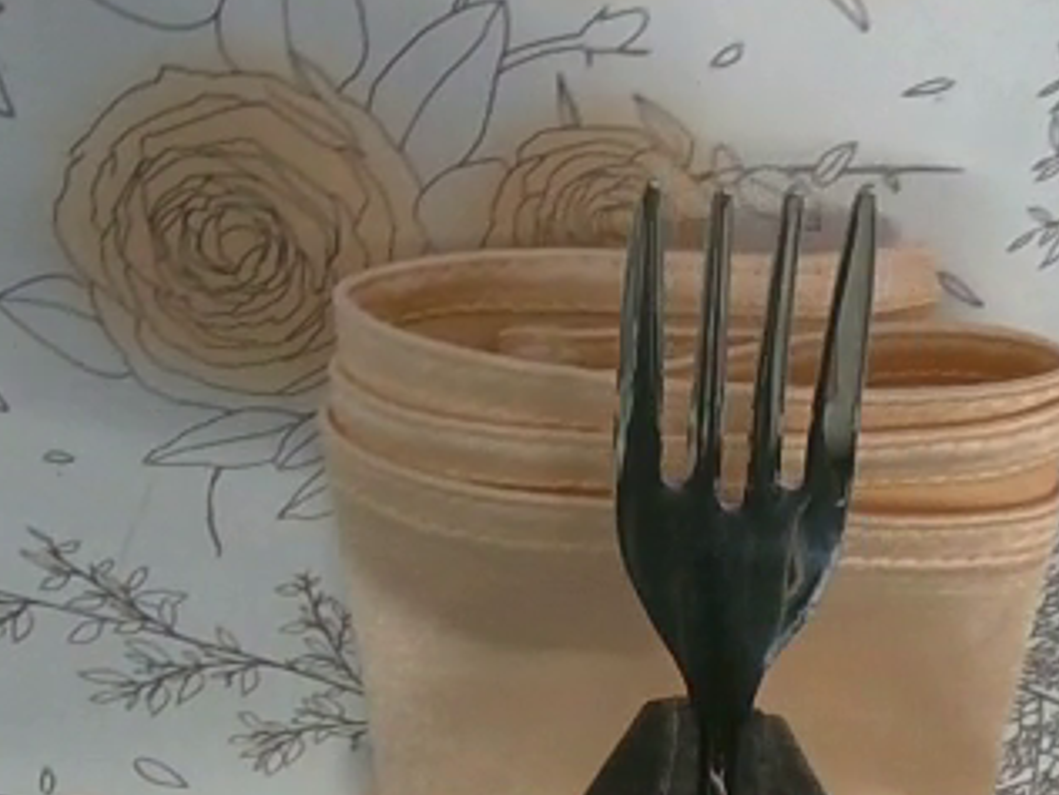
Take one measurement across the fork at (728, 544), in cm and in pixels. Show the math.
Actual size ≈ 2.4 cm
Opposite edges: (616, 535), (837, 553)
Size in pixels = √((837 - 616)² + (553 - 535)²) = 222 px
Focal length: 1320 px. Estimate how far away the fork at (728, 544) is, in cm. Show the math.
Distance from the camera = focal length · actual size / size in pixels = 1320 · 2.4 / 222 = 14.3 cm
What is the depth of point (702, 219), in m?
0.160
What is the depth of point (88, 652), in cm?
17.6
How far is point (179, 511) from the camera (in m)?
0.168
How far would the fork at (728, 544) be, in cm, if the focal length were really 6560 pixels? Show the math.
Distance from the camera = focal length · actual size / size in pixels = 6560 · 2.4 / 222 = 70.9 cm
